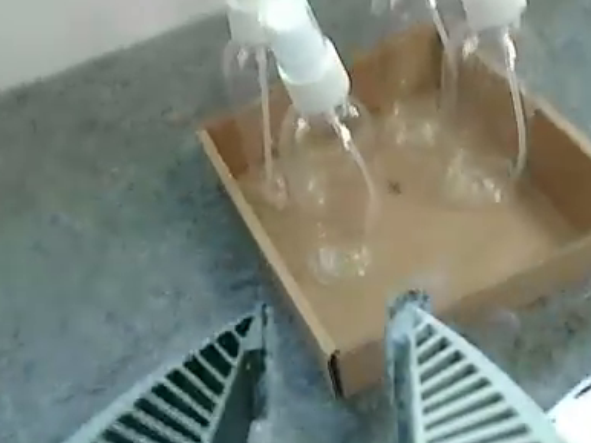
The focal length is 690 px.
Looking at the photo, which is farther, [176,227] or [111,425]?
[176,227]

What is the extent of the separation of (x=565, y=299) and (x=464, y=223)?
0.059m

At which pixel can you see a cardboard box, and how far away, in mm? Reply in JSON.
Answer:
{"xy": [570, 152], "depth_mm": 305}

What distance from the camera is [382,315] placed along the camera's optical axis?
1.045ft

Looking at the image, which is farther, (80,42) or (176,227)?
(80,42)

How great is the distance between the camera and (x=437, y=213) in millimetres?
349

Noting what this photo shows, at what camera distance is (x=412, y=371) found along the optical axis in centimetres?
10.9

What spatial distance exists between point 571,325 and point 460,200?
0.271 feet

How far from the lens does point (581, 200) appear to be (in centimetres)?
30.9

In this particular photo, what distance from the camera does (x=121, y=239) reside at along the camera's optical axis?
1.207 ft

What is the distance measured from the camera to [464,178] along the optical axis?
36.0 centimetres

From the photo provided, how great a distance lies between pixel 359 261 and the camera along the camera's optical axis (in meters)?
0.338

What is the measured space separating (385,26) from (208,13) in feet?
0.422

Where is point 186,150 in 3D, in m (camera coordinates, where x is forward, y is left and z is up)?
(0.401, 0.064, 0.041)

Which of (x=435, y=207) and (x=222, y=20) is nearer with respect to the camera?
(x=435, y=207)

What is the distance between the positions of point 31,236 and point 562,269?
0.892 ft

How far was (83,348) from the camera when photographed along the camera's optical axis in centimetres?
33.1

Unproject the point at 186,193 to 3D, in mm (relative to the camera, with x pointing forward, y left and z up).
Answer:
(381, 61, 15)
